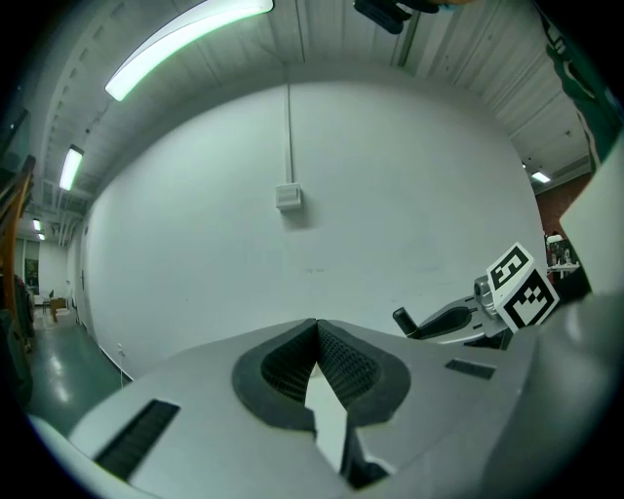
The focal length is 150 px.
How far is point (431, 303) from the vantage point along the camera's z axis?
0.45 meters

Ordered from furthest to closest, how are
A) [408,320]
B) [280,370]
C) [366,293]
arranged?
[366,293], [408,320], [280,370]

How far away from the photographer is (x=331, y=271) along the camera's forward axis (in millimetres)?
492

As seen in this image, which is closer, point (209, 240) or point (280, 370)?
point (280, 370)

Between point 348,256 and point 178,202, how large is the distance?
848 millimetres

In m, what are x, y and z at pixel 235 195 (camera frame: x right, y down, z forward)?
(-0.324, -0.219, 0.550)

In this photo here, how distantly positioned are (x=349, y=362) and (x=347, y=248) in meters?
0.45

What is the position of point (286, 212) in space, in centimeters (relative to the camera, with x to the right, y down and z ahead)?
(-10.1, -12.9, 52.5)

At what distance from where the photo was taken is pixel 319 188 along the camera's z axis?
1.727 feet

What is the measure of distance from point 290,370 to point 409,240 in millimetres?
560

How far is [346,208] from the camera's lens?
51.2cm

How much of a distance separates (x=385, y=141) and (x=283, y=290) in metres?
0.75

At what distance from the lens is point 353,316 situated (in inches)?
18.47

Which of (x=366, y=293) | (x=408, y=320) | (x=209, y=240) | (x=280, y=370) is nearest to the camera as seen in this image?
(x=280, y=370)

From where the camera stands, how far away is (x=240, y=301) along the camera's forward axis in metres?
0.50

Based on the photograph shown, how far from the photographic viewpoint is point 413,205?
0.49 m

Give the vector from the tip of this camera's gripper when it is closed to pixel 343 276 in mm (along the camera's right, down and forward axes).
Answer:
(92, 42, 377)

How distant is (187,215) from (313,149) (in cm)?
64.4

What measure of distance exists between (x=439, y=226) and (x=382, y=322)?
0.43 m

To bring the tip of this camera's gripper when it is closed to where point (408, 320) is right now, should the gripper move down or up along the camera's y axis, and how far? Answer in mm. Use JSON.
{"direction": "down", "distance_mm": 52}

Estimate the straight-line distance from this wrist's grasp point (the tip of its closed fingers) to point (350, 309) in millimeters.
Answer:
411

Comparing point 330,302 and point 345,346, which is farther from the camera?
point 330,302

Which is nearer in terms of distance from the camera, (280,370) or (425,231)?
(280,370)

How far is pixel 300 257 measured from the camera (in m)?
0.50

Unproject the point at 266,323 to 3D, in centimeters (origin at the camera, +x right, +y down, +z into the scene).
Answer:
(-17.0, 27.1, 48.6)

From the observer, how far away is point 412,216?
1.611ft

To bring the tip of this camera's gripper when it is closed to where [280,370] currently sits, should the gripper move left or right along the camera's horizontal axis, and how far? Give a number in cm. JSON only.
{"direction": "left", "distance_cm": 2.5}
